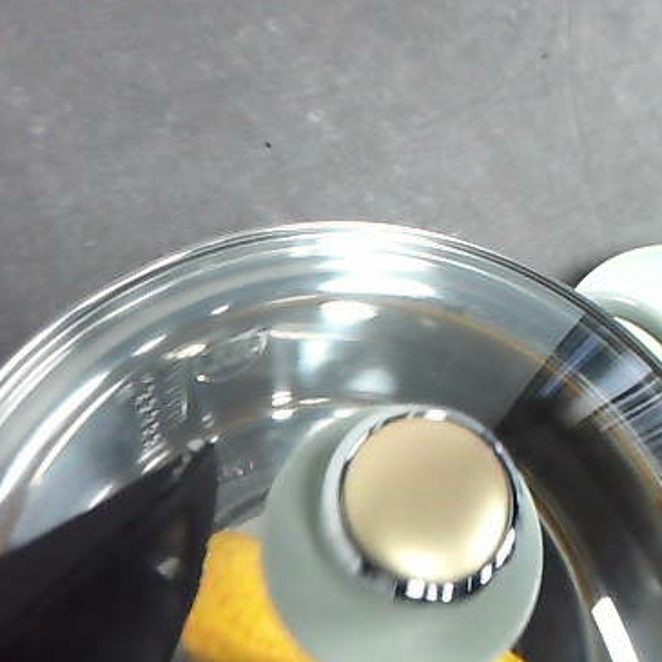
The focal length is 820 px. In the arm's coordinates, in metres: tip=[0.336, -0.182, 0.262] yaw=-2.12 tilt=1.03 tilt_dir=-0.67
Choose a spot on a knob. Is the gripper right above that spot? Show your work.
Knob: at (421, 545)
Where the gripper would land: (383, 651)
Gap right in the picture ≈ 0.004 m
Gap up in the picture ≈ 0.016 m
Picture right, in the arm's axes = (cos(yaw), sin(yaw)) = (cos(-2.12), sin(-2.12)) = (-0.522, -0.853)
Picture up, in the arm's axes = (-sin(yaw), cos(yaw)) = (0.853, -0.522)
Move = gap right × picture right + gap up × picture up = 0.004 × (-0.522, -0.853) + 0.016 × (0.853, -0.522) = (0.012, -0.012) m
Target = tip + move = (0.336, -0.182) + (0.012, -0.012) = (0.348, -0.194) m
Length of the move = √(0.012² + (-0.012)²) = 0.017 m
Lined up (within 0.02 m)? 0.017 < 0.02, so yes
